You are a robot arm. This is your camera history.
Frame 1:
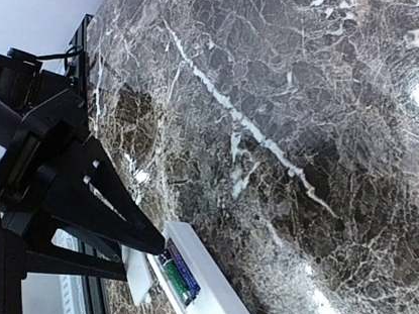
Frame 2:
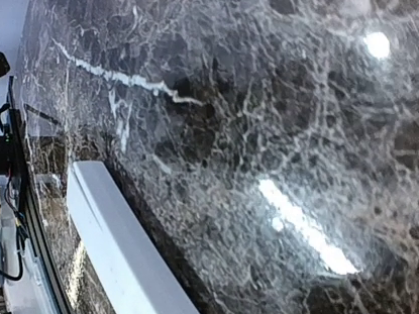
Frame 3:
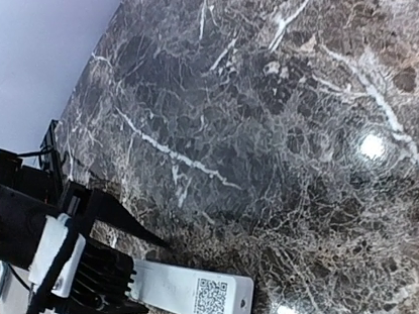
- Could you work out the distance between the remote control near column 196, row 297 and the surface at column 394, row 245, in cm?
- 13.5 centimetres
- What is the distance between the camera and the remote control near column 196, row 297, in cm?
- 22.5 centimetres
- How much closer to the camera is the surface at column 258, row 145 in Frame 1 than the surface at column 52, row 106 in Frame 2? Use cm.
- 10.9 centimetres
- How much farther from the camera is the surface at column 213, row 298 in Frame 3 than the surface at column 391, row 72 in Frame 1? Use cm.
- 6.1 centimetres
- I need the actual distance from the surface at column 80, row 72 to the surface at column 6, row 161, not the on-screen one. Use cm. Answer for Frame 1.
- 41.6 centimetres
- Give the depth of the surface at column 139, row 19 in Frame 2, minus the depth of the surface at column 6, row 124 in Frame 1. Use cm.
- 2.5 centimetres
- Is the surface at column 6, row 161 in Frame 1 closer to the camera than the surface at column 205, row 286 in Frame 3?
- yes
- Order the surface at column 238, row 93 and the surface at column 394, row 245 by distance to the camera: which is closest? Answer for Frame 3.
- the surface at column 394, row 245
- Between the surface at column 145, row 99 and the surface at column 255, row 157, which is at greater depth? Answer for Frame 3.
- the surface at column 145, row 99
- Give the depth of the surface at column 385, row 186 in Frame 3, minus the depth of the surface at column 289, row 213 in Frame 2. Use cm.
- 7.0 centimetres
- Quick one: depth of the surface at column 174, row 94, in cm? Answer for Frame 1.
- 29.6 centimetres
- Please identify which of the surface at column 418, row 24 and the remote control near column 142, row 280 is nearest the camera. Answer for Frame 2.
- the surface at column 418, row 24
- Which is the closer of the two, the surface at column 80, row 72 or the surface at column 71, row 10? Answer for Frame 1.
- the surface at column 80, row 72
